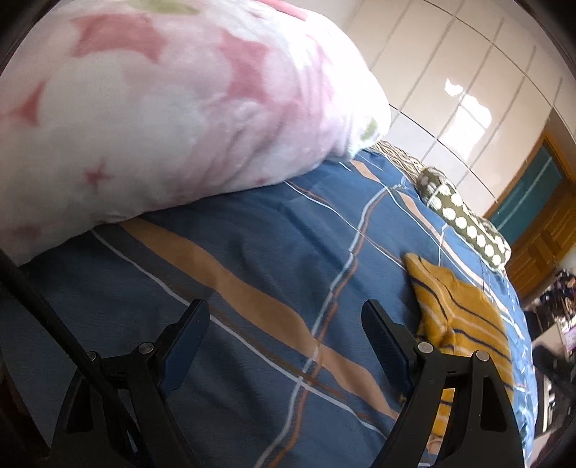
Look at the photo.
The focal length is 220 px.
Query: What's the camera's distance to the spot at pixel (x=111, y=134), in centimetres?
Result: 7.5 cm
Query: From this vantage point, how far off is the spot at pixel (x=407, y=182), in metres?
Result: 0.585 m
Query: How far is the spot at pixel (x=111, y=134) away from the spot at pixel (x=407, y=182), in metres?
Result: 0.694 m
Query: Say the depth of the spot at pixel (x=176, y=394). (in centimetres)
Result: 9.7 cm
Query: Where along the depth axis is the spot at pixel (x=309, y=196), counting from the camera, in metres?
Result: 0.304 m
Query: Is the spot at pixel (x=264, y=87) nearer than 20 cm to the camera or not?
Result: yes
